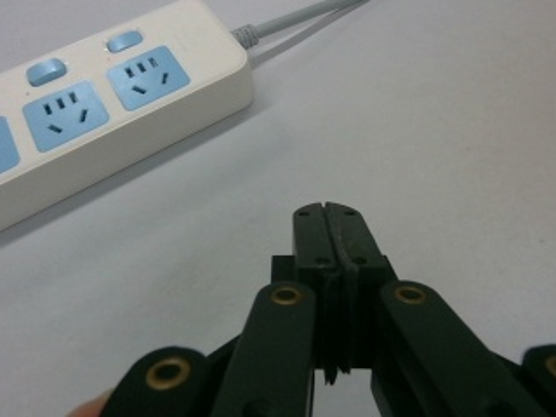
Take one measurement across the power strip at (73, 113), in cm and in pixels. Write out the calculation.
Real size ≈ 7.0 cm
Endpoints: (45, 57), (105, 176)
Size in pixels = √((105 - 45)² + (176 - 57)²) = 133 px
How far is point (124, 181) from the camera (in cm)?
19.5
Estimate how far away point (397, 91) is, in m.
0.219
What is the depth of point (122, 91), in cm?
18.3
